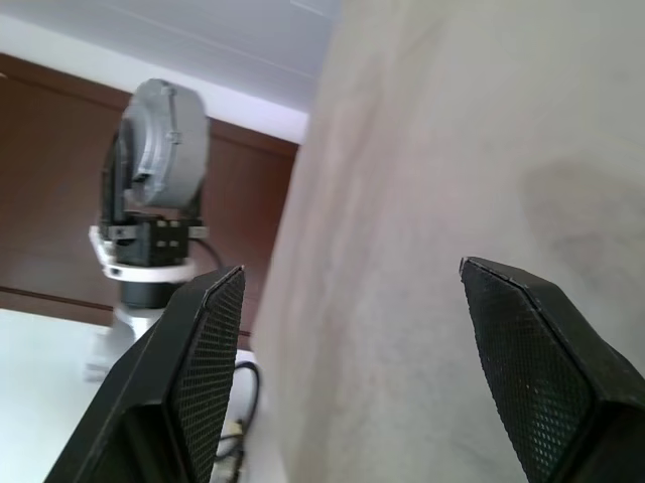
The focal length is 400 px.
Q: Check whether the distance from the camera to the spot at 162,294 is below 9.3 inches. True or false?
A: false
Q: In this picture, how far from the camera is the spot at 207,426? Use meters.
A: 0.070
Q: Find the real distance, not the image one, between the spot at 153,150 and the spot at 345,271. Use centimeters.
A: 15.8
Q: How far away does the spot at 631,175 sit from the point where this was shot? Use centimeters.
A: 10.2
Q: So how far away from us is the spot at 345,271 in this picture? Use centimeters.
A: 30.0
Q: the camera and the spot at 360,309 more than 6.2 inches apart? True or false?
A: true
